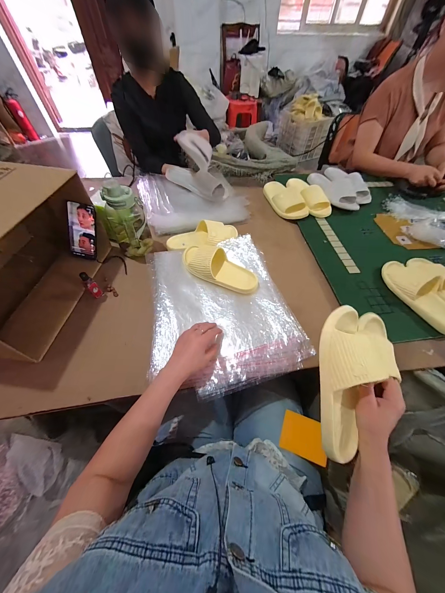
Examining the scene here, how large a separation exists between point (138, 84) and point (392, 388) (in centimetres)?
135.2

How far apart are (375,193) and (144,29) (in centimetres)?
110.5

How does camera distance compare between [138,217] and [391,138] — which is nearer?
[138,217]

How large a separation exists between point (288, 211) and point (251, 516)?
2.816 ft

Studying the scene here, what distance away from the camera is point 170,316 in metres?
0.543

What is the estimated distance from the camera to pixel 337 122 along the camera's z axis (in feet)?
4.307

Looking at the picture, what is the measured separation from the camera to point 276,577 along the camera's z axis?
19.4cm

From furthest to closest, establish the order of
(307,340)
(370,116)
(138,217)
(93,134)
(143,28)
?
(93,134), (370,116), (143,28), (138,217), (307,340)

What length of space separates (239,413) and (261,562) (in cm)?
40.5

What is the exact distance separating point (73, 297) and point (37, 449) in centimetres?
78.5

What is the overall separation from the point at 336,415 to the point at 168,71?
1355mm

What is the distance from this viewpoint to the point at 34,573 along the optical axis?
197 mm

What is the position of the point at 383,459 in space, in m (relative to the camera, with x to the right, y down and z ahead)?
(0.265, 0.269, 0.346)

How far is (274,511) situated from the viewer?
9.83 inches

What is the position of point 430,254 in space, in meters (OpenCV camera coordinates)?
(0.744, -0.149, 0.751)

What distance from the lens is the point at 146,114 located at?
975 mm

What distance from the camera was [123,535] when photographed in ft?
0.679

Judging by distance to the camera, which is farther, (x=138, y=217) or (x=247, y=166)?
(x=247, y=166)

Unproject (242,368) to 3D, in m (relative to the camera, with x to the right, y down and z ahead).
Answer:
(0.048, 0.168, 0.492)

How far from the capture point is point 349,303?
0.611 m

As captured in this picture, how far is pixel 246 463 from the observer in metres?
0.368

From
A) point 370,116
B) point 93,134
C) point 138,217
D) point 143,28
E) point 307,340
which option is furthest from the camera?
point 93,134

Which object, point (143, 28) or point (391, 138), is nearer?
point (143, 28)
